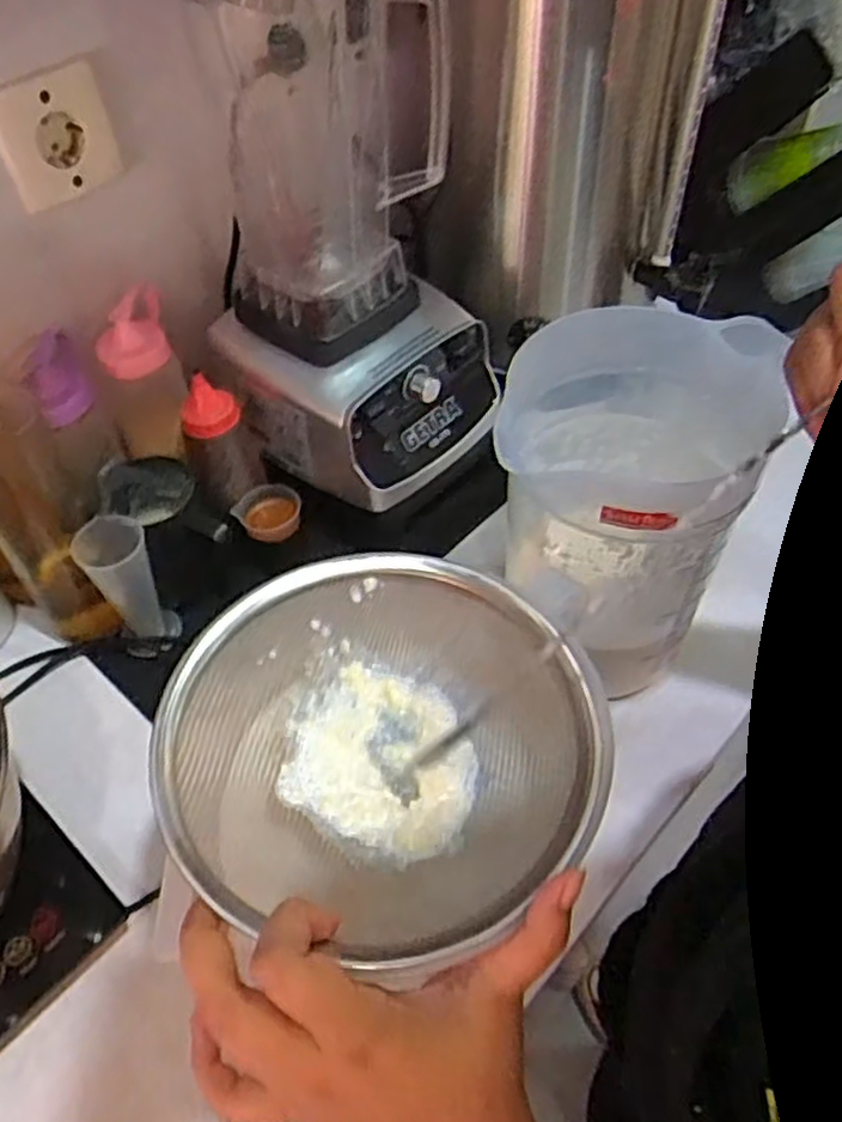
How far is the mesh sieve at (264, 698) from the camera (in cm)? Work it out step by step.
Edges: (149, 770), (614, 770)
True size: about 21.9 cm
Size in pixels = 614 - 149 = 465 px
Focal length: about 820 px
Depth = focal length * true size / size in pixels = 820 * 21.9 / 465 = 38.6 cm
